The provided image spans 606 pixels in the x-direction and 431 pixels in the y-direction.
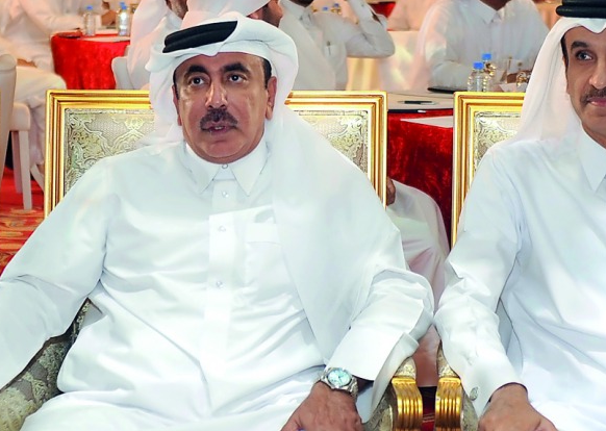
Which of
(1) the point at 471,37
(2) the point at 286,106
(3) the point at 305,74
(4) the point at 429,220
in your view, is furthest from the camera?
(1) the point at 471,37

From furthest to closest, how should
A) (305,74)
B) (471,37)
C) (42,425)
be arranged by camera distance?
1. (471,37)
2. (305,74)
3. (42,425)

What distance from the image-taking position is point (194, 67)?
293 centimetres

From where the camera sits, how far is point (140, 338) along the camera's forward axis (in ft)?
9.36

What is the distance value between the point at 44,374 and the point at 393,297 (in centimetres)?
77

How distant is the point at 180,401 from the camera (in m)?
2.77

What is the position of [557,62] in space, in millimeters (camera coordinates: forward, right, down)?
(3002, 548, -329)

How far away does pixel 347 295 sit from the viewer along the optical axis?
290 cm

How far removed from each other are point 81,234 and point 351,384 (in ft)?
2.42

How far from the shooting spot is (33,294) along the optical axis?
2.87 metres

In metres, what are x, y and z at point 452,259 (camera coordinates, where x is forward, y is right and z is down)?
(2.87, 0.31, 0.09)

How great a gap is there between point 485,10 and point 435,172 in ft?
7.41

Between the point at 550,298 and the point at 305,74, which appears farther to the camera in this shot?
the point at 305,74

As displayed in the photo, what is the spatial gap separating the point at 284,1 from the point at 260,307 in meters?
3.21

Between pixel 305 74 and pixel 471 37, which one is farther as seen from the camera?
pixel 471 37

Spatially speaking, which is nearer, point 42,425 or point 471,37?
point 42,425

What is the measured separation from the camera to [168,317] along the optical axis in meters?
2.88

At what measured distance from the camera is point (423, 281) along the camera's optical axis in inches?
113

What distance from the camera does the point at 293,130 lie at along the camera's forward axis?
305 centimetres

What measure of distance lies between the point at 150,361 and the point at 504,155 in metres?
0.89

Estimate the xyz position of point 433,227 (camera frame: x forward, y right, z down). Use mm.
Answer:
(4281, 405, 38)

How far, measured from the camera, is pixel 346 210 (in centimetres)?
296

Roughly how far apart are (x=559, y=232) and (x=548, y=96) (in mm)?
325
